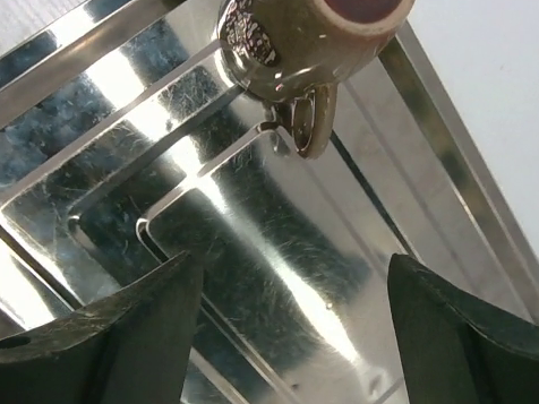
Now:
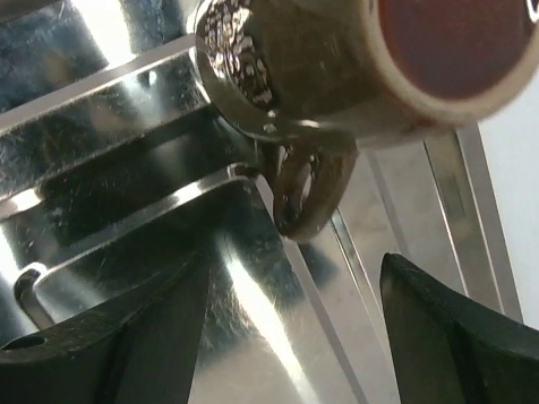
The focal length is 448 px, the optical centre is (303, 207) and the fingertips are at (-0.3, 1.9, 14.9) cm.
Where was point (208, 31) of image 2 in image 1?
[229, 31]
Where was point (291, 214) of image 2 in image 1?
[306, 140]
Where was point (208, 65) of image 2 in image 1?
[232, 55]
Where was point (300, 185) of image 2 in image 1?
[308, 120]
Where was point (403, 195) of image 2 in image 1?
[388, 126]
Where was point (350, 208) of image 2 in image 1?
[350, 140]
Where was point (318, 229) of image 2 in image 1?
[323, 142]
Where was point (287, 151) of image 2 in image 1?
[294, 103]
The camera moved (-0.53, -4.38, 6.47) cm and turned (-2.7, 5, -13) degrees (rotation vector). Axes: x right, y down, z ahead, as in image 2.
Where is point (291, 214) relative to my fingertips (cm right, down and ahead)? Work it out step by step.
Match in image 1: (306, 140)
Lens distortion: small
Corrected for the turn = (306, 140) rotated by (2.7, -5, 13) degrees = (285, 116)
Shift in y = 116 − 214 = -98 px
Pixels from centre = 116 − 207 = -91 px
Depth = (focal length × move down − pixels from centre × move ahead) / shift = (448 × (-4.38) − (-91) × 6.47) / (-98) = (-1962.24 − (-588.77)) / (-98) = -1373.47 / (-98) = 14.0 cm
Right of the camera = (x − centre x) × depth / focal length = (291 − 303) × 14.0 / 448 = -0.4 cm
Down from the camera = (y − centre y) × depth / focal length = (214 − 207) × 14.0 / 448 = 0.2 cm
From the fingertips = (right, down, depth) − fingertips = (-0.4, 0.2, 14.0) − (-0.3, 1.9, 14.9) = (-0.1, -1.7, -0.9) cm
Between the fingers? maybe
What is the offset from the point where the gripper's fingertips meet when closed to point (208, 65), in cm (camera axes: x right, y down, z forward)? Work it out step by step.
Match in image 1: (232, 55)
Lens distortion: small
Corrected for the turn = (232, 55) rotated by (2.7, -5, 13) degrees = (230, 12)
Shift in y = 12 − 65 = -53 px
Pixels from centre = 12 − 207 = -195 px
Depth = (focal length × move down − pixels from centre × move ahead) / shift = (448 × (-4.38) − (-195) × 6.47) / (-53) = (-1962.24 − (-1261.65)) / (-53) = -700.59 / (-53) = 13.2 cm
Right of the camera = (x − centre x) × depth / focal length = (208 − 303) × 13.2 / 448 = -2.8 cm
Down from the camera = (y − centre y) × depth / focal length = (65 − 207) × 13.2 / 448 = -4.2 cm
From the fingertips = (right, down, depth) − fingertips = (-2.8, -4.2, 13.2) − (-0.3, 1.9, 14.9) = (-2.5, -6.1, -1.7) cm
Between the fingers? no
